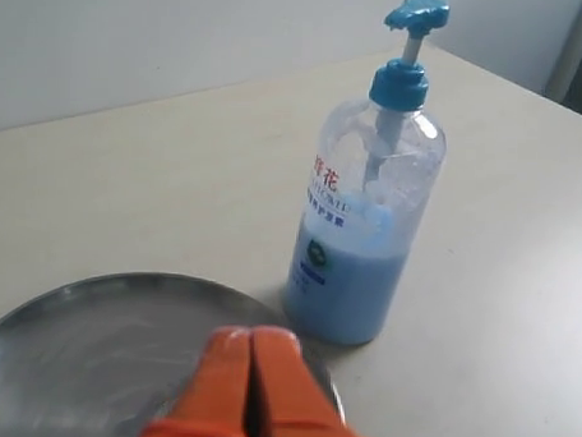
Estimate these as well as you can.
**Please report the distance between the lens and the point at (563, 405). [inches]**
Approx. 19.0 in.

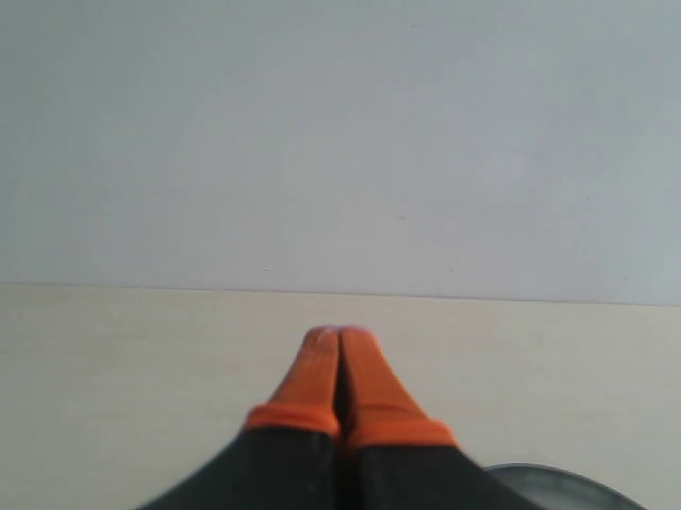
**Please report the distance between the lens and the point at (494, 160). [inches]**
Approx. 24.4 in.

